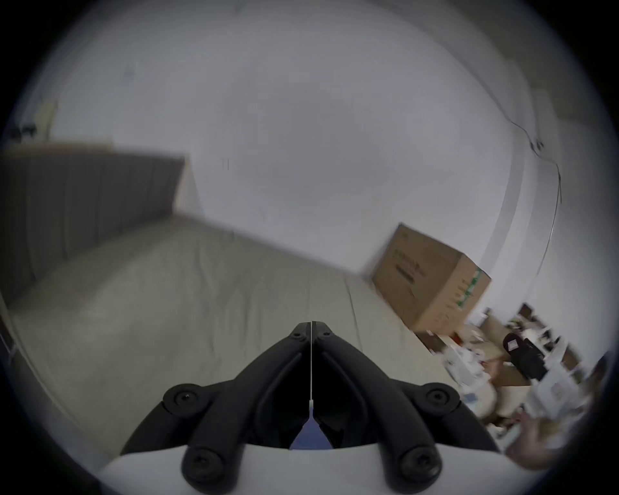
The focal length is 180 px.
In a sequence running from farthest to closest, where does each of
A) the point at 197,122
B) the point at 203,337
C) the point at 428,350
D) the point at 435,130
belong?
1. the point at 435,130
2. the point at 197,122
3. the point at 428,350
4. the point at 203,337

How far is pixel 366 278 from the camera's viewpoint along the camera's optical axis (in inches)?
52.71

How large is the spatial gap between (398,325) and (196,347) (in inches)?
36.10

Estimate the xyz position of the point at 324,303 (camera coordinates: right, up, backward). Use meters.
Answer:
(0.061, -0.236, -0.763)

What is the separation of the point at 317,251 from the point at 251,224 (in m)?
0.474

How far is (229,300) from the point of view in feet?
1.713

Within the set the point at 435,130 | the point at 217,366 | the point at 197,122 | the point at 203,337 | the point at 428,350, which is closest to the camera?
the point at 217,366

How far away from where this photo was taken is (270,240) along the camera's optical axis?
1.184 metres

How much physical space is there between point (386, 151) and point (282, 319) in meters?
1.196

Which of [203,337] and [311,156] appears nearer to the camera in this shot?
[203,337]

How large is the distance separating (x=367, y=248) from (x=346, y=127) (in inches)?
33.66

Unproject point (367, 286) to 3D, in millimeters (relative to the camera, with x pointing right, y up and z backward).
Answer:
(398, -260, -1207)

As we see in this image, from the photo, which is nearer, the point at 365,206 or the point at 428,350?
the point at 428,350

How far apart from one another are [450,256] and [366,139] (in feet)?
2.872

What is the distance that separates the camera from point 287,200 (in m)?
1.112

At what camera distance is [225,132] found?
90.2 cm

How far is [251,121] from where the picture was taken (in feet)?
2.969

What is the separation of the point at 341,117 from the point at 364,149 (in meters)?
0.261

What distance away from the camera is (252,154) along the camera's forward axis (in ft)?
3.220

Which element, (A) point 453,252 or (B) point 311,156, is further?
(B) point 311,156

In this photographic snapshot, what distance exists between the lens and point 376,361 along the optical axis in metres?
0.525

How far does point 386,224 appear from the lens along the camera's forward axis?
126.2cm

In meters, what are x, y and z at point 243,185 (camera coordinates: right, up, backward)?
(-0.409, 0.388, -1.038)
